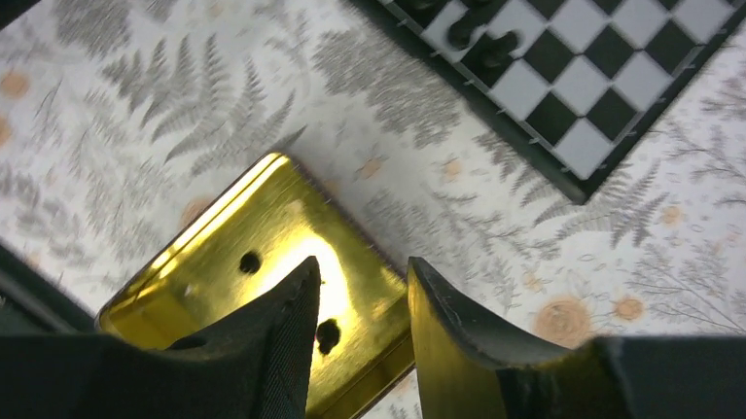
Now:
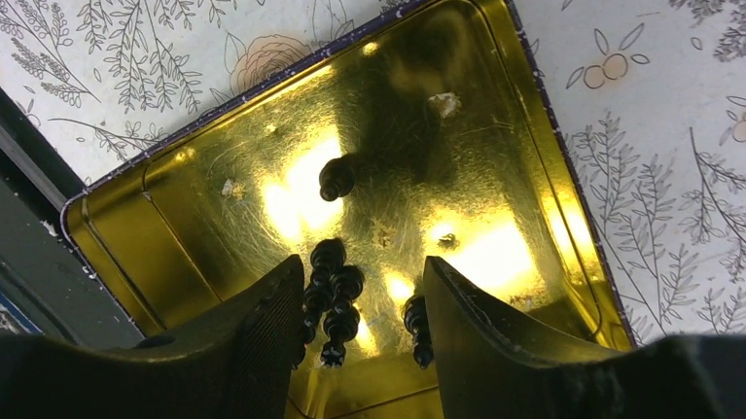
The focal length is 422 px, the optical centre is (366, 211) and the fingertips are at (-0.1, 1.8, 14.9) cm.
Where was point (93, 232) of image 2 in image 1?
[114, 327]
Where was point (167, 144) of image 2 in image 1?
[152, 262]
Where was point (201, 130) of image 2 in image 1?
[175, 251]
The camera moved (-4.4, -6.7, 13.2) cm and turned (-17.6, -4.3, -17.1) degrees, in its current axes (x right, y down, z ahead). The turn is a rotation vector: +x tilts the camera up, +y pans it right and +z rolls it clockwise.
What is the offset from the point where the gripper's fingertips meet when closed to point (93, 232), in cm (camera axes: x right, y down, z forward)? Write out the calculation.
In image 1: (114, 327)
Lens distortion: small
Corrected for the turn = (114, 327) rotated by (17.6, 4.3, 17.1) degrees = (154, 124)
Parallax in y = 124 − 232 = -108 px
Pixels from centre = 124 − 211 = -87 px
Depth = (focal length × move down − pixels from centre × move ahead) ÷ parallax = (422 × (-6.7) − (-87) × 13.2) ÷ (-108) = (-2827.4 − (-1148.4)) ÷ (-108) = -1679 ÷ (-108) = 15.5 cm
Right of the camera = (x − centre x) × depth ÷ focal length = (93 − 366) × 15.5 ÷ 422 = -10.0 cm
Down from the camera = (y − centre y) × depth ÷ focal length = (232 − 211) × 15.5 ÷ 422 = 0.8 cm
From the fingertips = (right, down, depth) − fingertips = (-10.0, 0.8, 15.5) − (-0.1, 1.8, 14.9) = (-9.9, -1.0, 0.6) cm
If I closed now, would that point be between the fingertips? no
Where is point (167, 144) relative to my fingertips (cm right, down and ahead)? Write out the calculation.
In image 1: (152, 262)
Lens distortion: small
Corrected for the turn = (152, 262) rotated by (17.6, 4.3, 17.1) degrees = (198, 72)
Parallax in y = 72 − 144 = -72 px
Pixels from centre = 72 − 211 = -139 px
Depth = (focal length × move down − pixels from centre × move ahead) ÷ parallax = (422 × (-6.7) − (-139) × 13.2) ÷ (-72) = (-2827.4 − (-1834.8)) ÷ (-72) = -992.6 ÷ (-72) = 13.8 cm
Right of the camera = (x − centre x) × depth ÷ focal length = (167 − 366) × 13.8 ÷ 422 = -6.5 cm
Down from the camera = (y − centre y) × depth ÷ focal length = (144 − 211) × 13.8 ÷ 422 = -2.2 cm
From the fingertips = (right, down, depth) − fingertips = (-6.5, -2.2, 13.8) − (-0.1, 1.8, 14.9) = (-6.4, -4.0, -1.1) cm
If I closed now, would that point be between the fingertips? no
